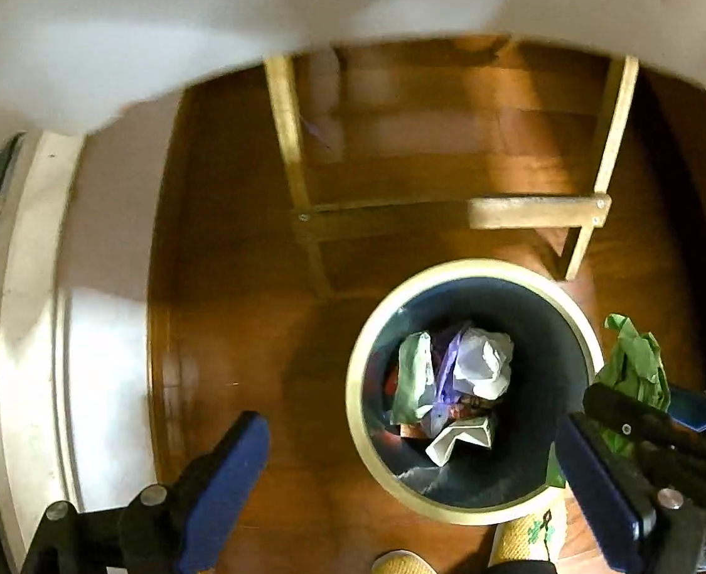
Question: Locate the polished brown wooden floor with one point.
Answer: (259, 328)

Question: Give me the range from the camera to the spot at (180, 178). Answer in centimeters.
Answer: 66.7 cm or so.

Question: Give the 3D distance separating the spot at (188, 251) and the spot at (342, 174). Answer in centimeters.
Answer: Close to 30.4 cm.

